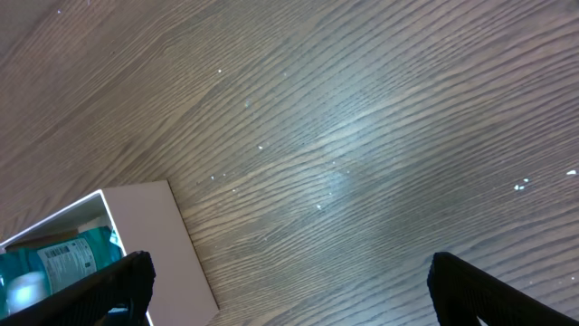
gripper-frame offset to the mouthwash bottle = left 27.5 cm / down 17.2 cm / forward 16.9 cm
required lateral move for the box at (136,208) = left
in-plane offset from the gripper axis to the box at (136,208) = left 16.9 cm / down 11.1 cm
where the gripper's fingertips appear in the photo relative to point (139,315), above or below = above
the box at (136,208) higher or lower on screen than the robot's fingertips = higher
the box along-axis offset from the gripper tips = 20.1 cm
